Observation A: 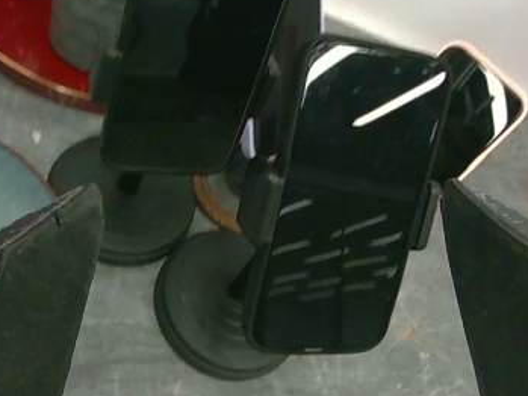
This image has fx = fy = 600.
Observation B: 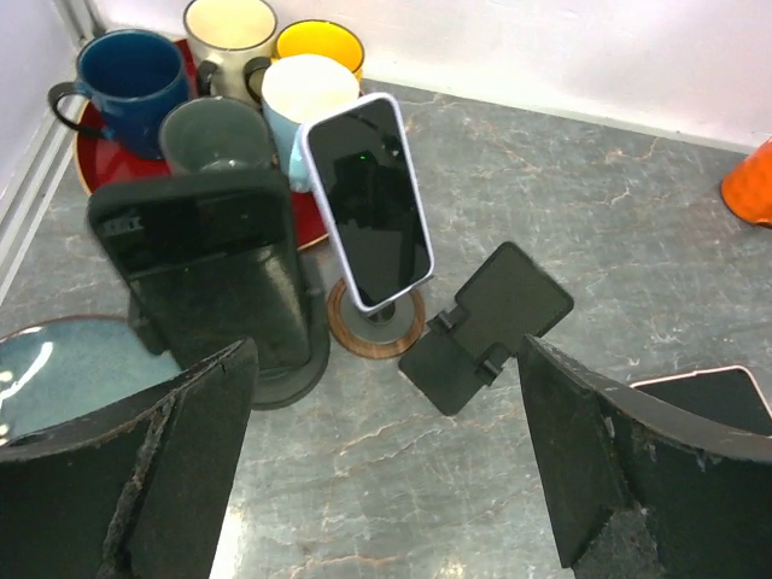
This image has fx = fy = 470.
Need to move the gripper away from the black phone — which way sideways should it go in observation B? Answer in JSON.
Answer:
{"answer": "right"}
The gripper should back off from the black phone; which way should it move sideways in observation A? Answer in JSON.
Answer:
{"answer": "left"}
